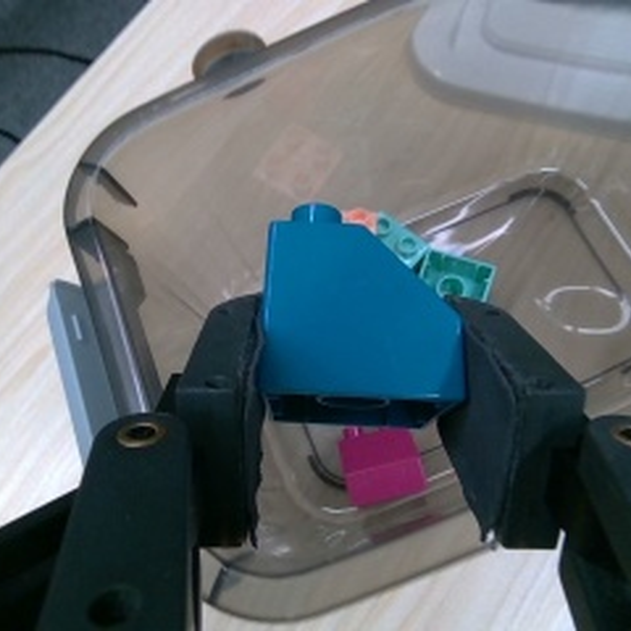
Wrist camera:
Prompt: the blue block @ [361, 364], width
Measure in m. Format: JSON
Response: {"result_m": 0.034}

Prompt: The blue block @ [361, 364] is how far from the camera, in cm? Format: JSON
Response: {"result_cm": 9.4}

